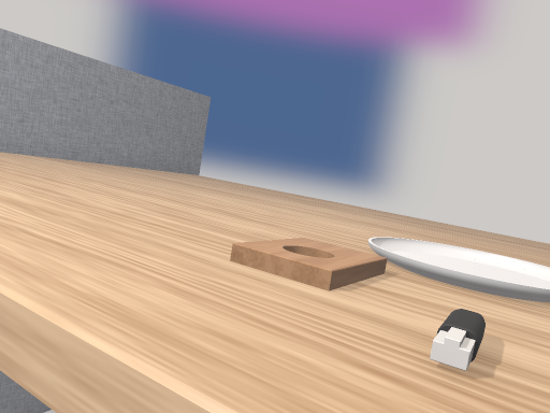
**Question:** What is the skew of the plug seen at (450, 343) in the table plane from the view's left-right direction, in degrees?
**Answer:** 61 deg

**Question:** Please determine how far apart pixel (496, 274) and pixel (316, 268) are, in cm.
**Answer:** 19.8 cm

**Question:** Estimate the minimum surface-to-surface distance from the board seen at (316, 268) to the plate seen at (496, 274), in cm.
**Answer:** 1.1 cm

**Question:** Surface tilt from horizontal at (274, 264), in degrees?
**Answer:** 90 deg

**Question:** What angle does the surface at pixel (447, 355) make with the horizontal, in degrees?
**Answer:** 90 deg

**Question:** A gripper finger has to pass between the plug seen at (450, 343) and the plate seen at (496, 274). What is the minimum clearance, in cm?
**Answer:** 9.6 cm

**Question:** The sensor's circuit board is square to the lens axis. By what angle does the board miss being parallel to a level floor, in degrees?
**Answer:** 86 deg

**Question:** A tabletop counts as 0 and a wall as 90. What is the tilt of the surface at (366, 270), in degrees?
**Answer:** 90 deg

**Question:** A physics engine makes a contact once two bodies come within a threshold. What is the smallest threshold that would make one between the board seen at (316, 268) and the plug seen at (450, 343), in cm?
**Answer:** 6.1 cm

